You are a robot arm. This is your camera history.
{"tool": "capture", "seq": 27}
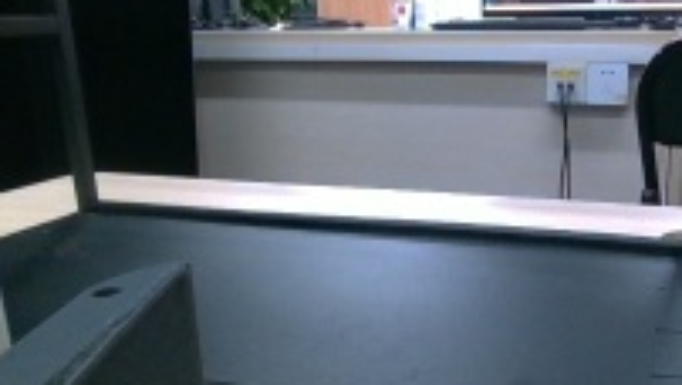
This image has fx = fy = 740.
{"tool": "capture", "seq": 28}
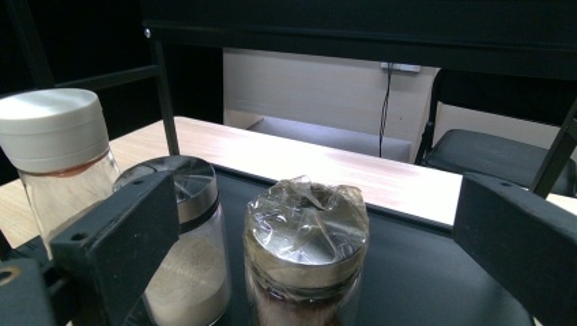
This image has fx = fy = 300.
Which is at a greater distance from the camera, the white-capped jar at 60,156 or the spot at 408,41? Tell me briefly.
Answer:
Looks like the spot at 408,41.
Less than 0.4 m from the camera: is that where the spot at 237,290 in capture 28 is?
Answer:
Yes
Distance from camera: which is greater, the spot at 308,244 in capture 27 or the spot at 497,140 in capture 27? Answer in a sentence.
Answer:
That's the spot at 497,140 in capture 27.
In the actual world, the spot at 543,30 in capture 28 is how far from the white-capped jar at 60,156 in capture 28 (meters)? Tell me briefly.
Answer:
Just about 0.37 m.
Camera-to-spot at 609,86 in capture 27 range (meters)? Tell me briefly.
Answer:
Somewhere near 1.68 m.
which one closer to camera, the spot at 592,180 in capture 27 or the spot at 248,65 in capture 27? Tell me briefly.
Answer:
Should be the spot at 592,180 in capture 27.
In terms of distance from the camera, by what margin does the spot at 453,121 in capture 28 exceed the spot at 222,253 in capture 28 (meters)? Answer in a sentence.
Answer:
It's 1.24 m deeper.
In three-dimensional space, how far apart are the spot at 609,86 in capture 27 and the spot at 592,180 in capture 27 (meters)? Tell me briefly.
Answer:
About 0.23 m.
